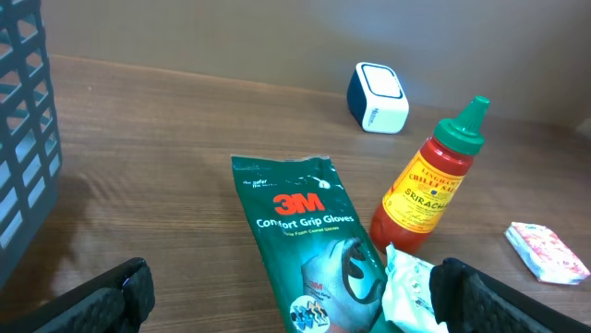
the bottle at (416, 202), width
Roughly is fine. ~0.05 metres
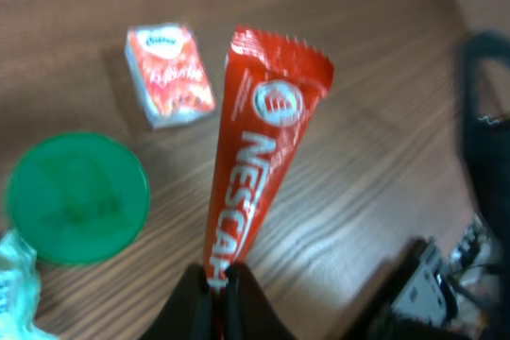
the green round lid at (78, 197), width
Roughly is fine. ~0.06 metres
